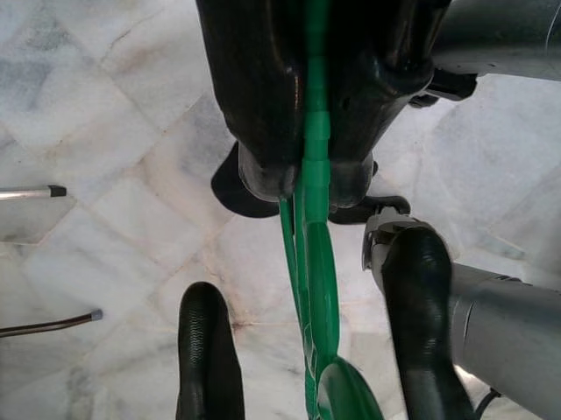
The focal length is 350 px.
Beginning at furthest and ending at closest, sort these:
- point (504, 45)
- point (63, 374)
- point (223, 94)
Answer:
point (63, 374) → point (504, 45) → point (223, 94)

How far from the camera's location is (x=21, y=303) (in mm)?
895

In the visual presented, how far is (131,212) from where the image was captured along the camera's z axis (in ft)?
2.674

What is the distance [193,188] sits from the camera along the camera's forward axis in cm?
79.5

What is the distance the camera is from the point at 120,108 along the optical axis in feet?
2.478

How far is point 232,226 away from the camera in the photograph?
0.816 m

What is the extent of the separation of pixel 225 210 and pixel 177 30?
393 millimetres

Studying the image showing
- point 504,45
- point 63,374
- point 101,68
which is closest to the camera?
point 504,45

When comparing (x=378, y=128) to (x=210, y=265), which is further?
(x=210, y=265)

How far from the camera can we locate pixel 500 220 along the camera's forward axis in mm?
790

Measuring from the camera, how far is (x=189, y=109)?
75.0cm

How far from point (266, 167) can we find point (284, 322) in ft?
2.819

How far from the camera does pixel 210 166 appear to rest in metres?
0.780

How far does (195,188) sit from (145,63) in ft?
0.930

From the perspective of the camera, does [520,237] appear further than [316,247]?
Yes

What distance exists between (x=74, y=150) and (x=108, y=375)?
2.033 feet

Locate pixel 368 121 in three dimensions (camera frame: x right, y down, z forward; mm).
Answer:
(16, -17, 63)

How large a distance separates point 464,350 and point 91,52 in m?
0.844

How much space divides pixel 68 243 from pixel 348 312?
0.711 metres

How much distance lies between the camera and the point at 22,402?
0.974 m

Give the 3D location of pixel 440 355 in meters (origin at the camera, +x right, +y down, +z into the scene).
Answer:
(0.041, 0.037, 0.090)

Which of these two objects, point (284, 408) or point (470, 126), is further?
point (284, 408)

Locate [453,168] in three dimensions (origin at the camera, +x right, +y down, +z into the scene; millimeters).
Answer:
(377, -100, 759)
